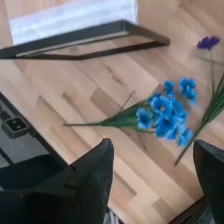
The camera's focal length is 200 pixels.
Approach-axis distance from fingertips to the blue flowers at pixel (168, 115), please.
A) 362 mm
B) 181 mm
B
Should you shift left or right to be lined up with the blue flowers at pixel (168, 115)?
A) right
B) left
A
